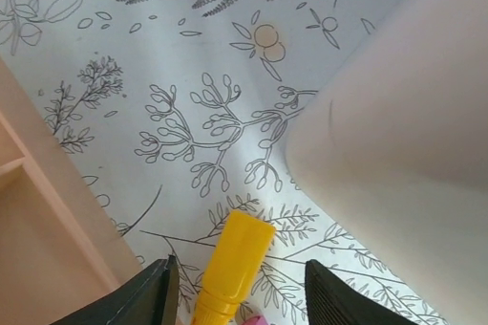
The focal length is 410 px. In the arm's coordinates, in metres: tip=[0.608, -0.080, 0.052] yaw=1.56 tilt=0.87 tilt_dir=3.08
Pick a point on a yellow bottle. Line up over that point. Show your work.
Yellow bottle: at (246, 236)
Spot straight below the gripper: (236, 258)
Offset right in the image: about 0.005 m
Offset up in the image: about 0.009 m
Image right, in the arm's axes = (cos(yaw), sin(yaw)) = (cos(1.56), sin(1.56)) = (0.011, 1.000)
Image up, in the arm's axes = (-sin(yaw), cos(yaw)) = (-1.000, 0.011)
Move = offset right * image right + offset up * image up = 0.005 * (0.011, 1.000) + 0.009 * (-1.000, 0.011) = (-0.009, 0.005) m
Target = tip + move = (0.608, -0.080) + (-0.009, 0.005) = (0.599, -0.075) m
Distance to move = sqrt((-0.009)^2 + 0.005^2) = 0.010 m
Lined up before the move (within 0.02 m)? 0.010 < 0.02, so yes
